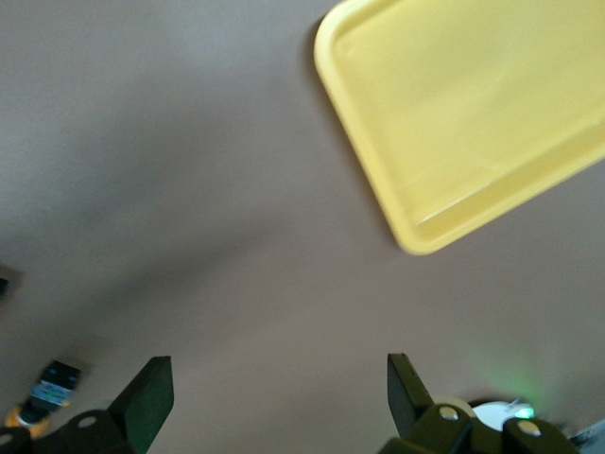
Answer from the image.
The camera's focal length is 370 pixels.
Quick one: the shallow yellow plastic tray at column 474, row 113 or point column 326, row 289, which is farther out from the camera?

point column 326, row 289

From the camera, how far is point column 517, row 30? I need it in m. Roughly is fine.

0.34

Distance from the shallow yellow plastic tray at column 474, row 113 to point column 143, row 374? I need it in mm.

375

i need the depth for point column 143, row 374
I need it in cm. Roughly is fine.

13

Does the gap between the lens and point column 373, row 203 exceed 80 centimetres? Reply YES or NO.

NO

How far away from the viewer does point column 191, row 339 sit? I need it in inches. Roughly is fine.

17

